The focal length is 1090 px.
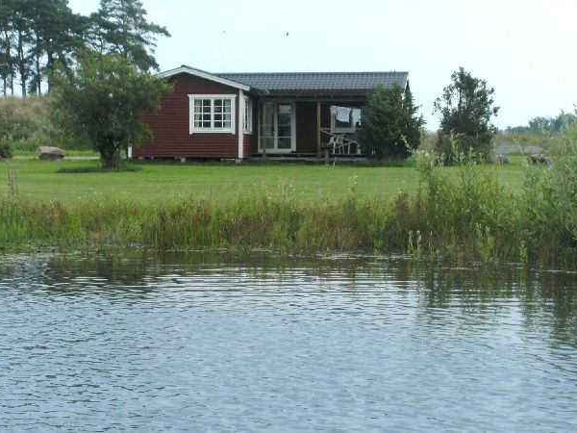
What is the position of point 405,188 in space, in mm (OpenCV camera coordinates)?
(2990, -726, 27852)

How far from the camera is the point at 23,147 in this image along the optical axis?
53278mm

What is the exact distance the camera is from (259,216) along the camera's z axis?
65.4 feet

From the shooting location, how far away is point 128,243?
65.8 feet

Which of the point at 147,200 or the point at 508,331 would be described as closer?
the point at 508,331

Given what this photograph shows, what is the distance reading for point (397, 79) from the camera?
48.8m

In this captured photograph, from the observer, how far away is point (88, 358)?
11002 millimetres

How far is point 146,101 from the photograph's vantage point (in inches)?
1555

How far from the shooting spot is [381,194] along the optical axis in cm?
2543

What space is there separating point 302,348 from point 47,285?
547 centimetres

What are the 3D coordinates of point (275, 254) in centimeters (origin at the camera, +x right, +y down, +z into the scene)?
(-23, 67, 1909)

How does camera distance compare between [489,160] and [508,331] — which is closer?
[508,331]

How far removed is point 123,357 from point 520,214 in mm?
8852

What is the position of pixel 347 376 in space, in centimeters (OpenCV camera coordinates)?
(56, 150, 1022)

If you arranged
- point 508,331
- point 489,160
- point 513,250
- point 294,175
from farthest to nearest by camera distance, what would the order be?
1. point 489,160
2. point 294,175
3. point 513,250
4. point 508,331

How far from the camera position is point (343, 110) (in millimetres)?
48038

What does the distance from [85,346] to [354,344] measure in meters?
2.85

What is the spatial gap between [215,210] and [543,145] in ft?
19.6

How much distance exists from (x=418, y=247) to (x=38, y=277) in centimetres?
631

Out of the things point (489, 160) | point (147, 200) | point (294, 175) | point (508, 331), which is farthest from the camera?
point (489, 160)

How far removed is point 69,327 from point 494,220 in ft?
27.5

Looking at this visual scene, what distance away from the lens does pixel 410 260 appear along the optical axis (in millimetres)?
18381
